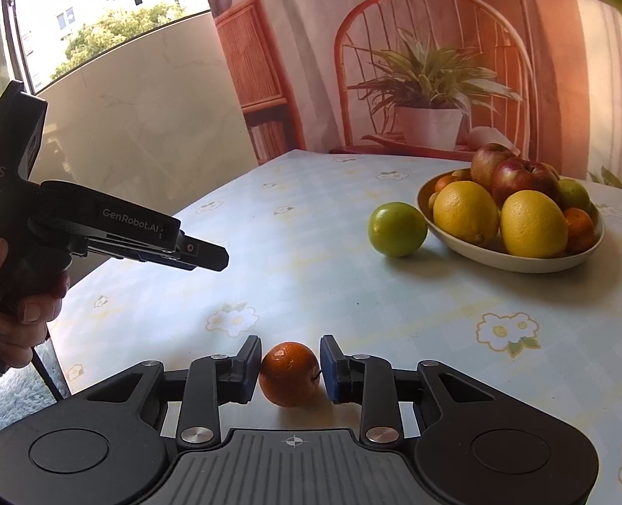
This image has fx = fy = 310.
Operator: what depth is the cream bowl near (529, 263) at
(in cm) Leave out the unit.
Robot: 18.1
Operator: Given 20 cm, is point (398, 265) nearer the camera than that?
Robot: no
Operator: How far away does the green apple near (397, 228) sit from the point where this was shot in cm? Leave out the unit.
Robot: 24.3
Operator: camera to the small orange near (290, 373) distance pls
(in cm) Leave out the unit.
Robot: 12.4
Operator: How far back from the lens is point (372, 439) in cm? Leave out the unit.
Robot: 5.6
Operator: depth of point (325, 234) relative to point (528, 316), how much more
(in cm) Leave out the unit.
Robot: 15.3
Operator: Is point (76, 133) nearer to the point the photo was taken from than point (183, 267)?
Robot: no
